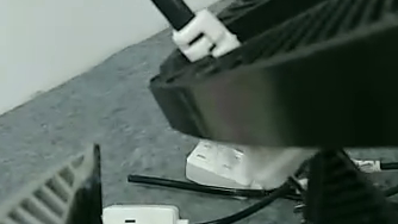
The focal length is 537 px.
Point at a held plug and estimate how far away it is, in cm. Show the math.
Location: (202, 35)
Edges: (185, 55), (223, 24)
Apparent size = √((223 − 185)² + (55 − 24)²) = 49 px
Actual size ≈ 1.1 cm
Depth = focal length × actual size ÷ apparent size = 537 × 1.1 ÷ 49 = 12.1 cm
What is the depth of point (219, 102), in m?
0.104
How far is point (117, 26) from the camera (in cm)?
60.8
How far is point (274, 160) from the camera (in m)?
0.119
